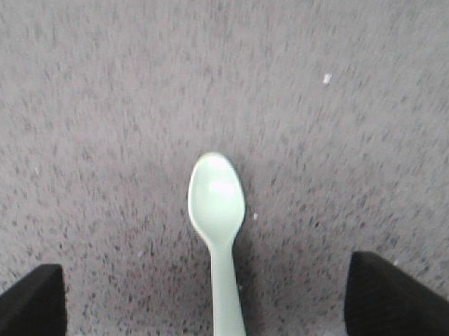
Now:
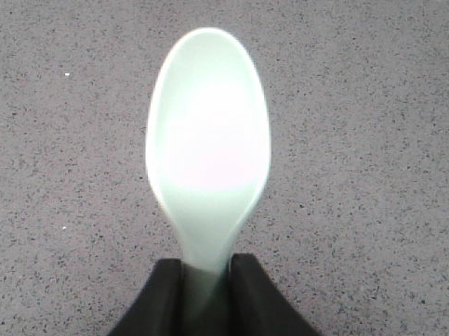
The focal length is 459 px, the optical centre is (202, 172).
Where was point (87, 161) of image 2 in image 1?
[120, 29]
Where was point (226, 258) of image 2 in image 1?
moved
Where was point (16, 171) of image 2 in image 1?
[31, 38]
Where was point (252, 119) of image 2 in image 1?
moved
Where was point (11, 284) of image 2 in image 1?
[26, 177]
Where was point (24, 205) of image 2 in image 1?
[41, 82]
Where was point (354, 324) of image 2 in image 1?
out of view
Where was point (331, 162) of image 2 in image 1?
[447, 41]
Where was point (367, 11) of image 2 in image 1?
out of view
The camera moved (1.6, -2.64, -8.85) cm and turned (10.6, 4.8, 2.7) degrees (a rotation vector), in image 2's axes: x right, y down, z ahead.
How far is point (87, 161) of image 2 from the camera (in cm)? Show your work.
Match in image 1: (120, 29)
Lens distortion: small
Without the rotation = (120, 29) rotated by (-10.6, -4.8, -2.7) degrees = (79, 121)
Disparity in y = 121 − 161 = -40 px
Pixels from centre = 121 − 172 = -51 px
Depth = (focal length × move down − pixels from centre × move ahead) ÷ disparity = (459 × (-2.64) − (-51) × (-8.85)) ÷ (-40) = (-1211.76 − 451.35) ÷ (-40) = -1663.11 ÷ (-40) = 41.6 cm
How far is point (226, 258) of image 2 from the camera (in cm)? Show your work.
Match in image 1: it moved, so can't triangulate
Depth ≈ 12.9 cm
